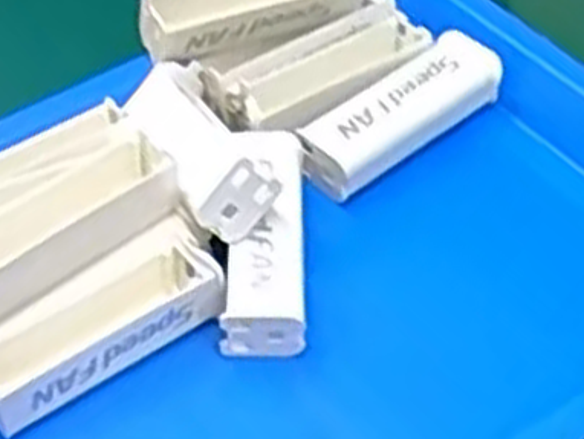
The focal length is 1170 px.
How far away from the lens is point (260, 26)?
54.6cm

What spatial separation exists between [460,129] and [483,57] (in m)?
0.04

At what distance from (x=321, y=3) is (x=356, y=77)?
4.1 cm

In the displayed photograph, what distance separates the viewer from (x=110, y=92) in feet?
1.74

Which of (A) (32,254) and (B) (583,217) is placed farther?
(B) (583,217)

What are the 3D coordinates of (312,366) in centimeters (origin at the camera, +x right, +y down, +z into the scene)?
(0.8, 6.0, 47.5)

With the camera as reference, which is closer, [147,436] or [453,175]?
[147,436]

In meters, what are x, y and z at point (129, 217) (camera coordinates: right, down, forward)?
(-0.065, -0.001, 0.462)

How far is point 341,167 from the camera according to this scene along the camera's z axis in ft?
1.68

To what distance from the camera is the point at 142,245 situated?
1.563 feet

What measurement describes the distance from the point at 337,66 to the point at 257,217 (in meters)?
0.12

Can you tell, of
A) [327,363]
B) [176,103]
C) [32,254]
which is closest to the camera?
[32,254]

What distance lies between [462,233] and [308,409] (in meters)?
0.13

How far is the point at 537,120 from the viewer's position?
56.6 cm

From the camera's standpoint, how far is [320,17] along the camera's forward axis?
0.56 meters

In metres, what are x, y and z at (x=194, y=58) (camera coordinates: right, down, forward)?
(-0.045, -0.074, 0.540)

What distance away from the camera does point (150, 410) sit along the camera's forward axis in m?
0.45

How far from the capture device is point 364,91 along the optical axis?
1.770 feet

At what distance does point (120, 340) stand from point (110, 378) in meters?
0.02

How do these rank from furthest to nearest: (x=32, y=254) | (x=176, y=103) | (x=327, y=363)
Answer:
(x=176, y=103), (x=327, y=363), (x=32, y=254)

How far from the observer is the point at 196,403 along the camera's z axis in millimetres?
452

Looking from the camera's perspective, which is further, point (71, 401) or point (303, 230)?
point (303, 230)

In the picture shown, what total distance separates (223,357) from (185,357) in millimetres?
15
